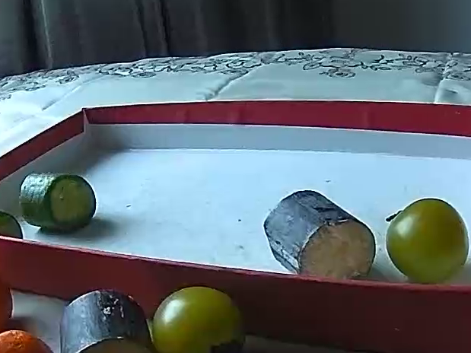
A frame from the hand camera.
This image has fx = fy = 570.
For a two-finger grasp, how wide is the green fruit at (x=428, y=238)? 3.3 centimetres
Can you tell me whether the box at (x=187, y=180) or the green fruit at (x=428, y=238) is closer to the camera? the green fruit
